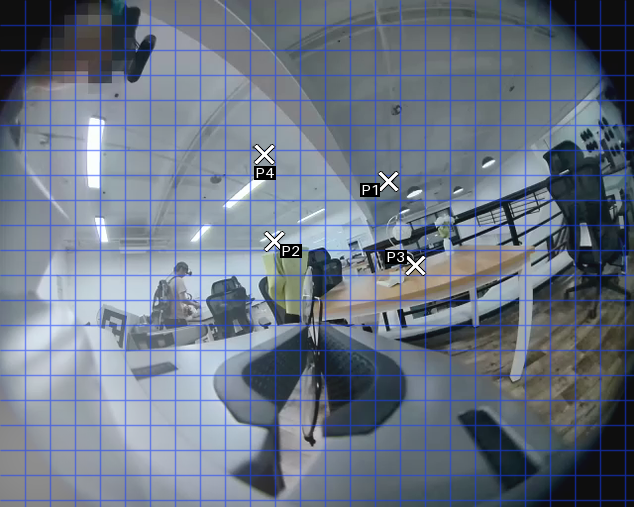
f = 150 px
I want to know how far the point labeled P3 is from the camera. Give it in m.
Approx. 0.96 m.
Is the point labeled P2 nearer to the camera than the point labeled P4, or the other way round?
The point labeled P4.
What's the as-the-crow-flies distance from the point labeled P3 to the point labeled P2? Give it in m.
Approx. 6.44 m.
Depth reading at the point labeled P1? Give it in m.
Approx. 4.90 m.
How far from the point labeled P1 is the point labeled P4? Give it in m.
Approx. 4.33 m.
